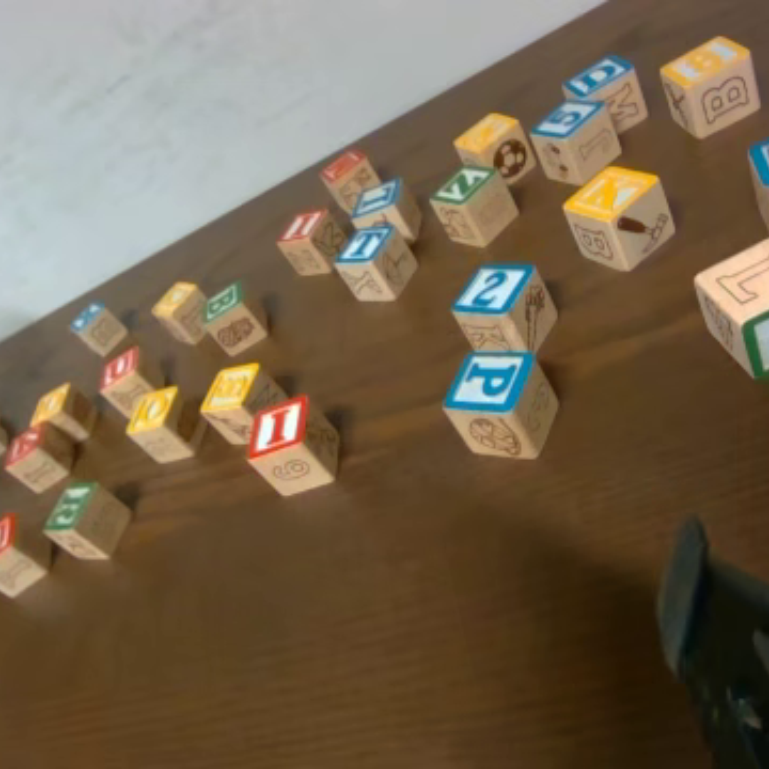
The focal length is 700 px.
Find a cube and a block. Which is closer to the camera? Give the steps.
Cube: pixel (503, 398), depth ≈ 25.7 cm
Block: pixel (767, 295), depth ≈ 22.3 cm
Depths: 22.3 < 25.7
Answer: block
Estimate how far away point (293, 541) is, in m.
0.310
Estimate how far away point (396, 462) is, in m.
0.309
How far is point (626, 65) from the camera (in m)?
0.365
